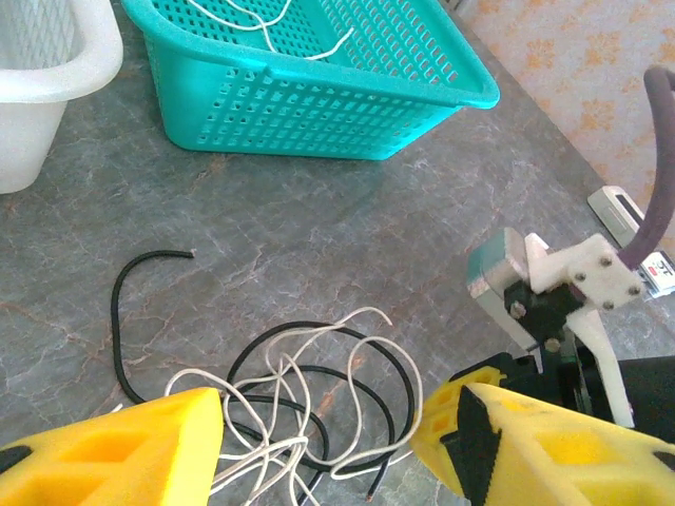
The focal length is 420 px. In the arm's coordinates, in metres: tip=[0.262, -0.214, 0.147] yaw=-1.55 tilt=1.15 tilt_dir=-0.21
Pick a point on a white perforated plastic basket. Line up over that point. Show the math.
White perforated plastic basket: pixel (59, 44)
Going straight down, the gripper lands at: (206, 485)
Gap right in the image ≈ -0.117 m
Gap up in the image ≈ 0.164 m
Image right, in the arm's axes = (cos(yaw), sin(yaw)) = (cos(-1.55), sin(-1.55)) = (0.021, -1.000)
Image up, in the arm's axes = (-sin(yaw), cos(yaw)) = (1.000, 0.021)
Move = gap right * image right + gap up * image up = -0.117 * (0.021, -1.000) + 0.164 * (1.000, 0.021) = (0.162, 0.120) m
Goal = tip + move = (0.262, -0.214) + (0.162, 0.120) = (0.424, -0.094) m
Distance to move = sqrt(0.162^2 + 0.120^2) = 0.202 m
Lined up before moving (within 0.02 m)? 0.202 >= 0.02, so no
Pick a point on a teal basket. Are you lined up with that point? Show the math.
Teal basket: pixel (383, 116)
Going straight down, the gripper lands at: (206, 485)
Gap right in the image ≈ 0.067 m
Gap up in the image ≈ 0.229 m
Image right, in the arm's axes = (cos(yaw), sin(yaw)) = (cos(-1.55), sin(-1.55)) = (0.021, -1.000)
Image up, in the arm's axes = (-sin(yaw), cos(yaw)) = (1.000, 0.021)
Move = gap right * image right + gap up * image up = 0.067 * (0.021, -1.000) + 0.229 * (1.000, 0.021) = (0.230, -0.062) m
Goal = tip + move = (0.262, -0.214) + (0.230, -0.062) = (0.492, -0.276) m
Distance to move = sqrt(0.230^2 + (-0.062)^2) = 0.238 m
Lined up (within 0.02 m)? 0.238 >= 0.02, so no
